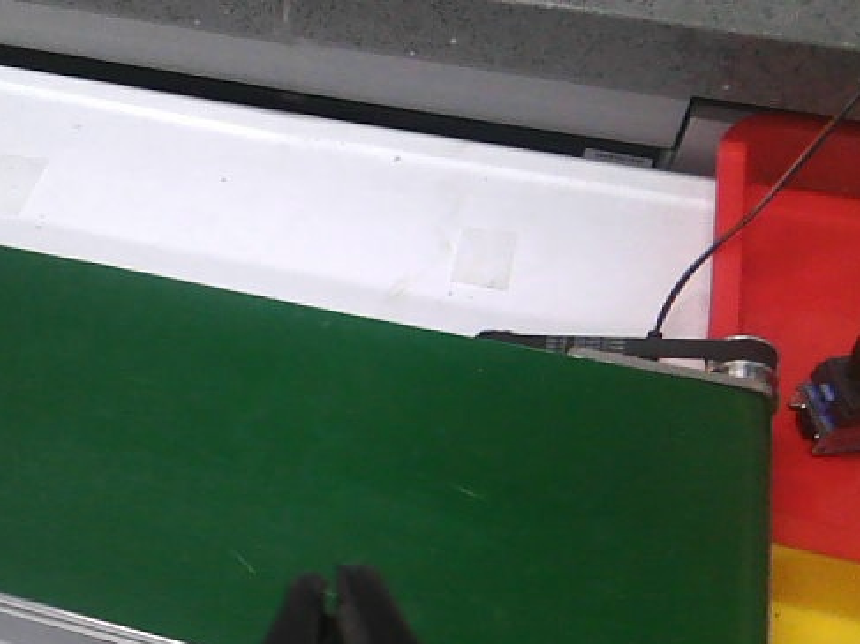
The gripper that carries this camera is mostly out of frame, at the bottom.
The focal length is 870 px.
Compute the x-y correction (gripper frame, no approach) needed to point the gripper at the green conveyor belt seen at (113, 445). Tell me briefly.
It's 8.6 cm left and 6.1 cm down.
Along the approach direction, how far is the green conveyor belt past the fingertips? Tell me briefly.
20.7 cm from the fingertips.
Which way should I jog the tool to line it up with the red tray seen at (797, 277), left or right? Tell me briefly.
Right, judging by the image.
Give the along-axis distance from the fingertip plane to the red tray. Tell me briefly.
Looks like 34.6 cm.
